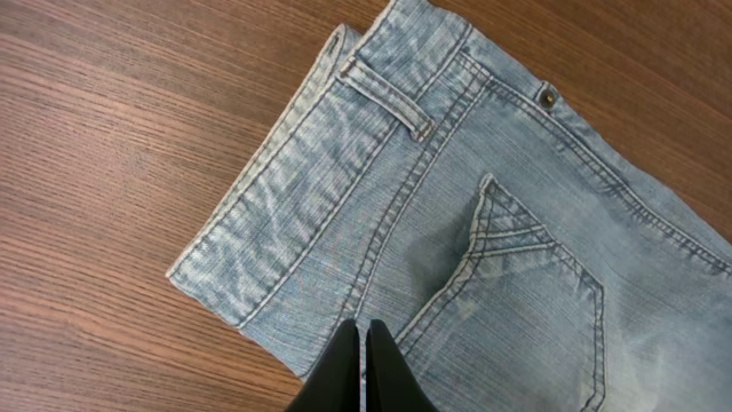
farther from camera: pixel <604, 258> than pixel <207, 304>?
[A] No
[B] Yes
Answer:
B
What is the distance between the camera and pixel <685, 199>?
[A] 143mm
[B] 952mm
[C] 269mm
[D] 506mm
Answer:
C
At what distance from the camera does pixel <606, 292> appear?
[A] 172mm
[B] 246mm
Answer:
B
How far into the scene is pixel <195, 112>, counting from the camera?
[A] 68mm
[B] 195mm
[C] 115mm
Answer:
B
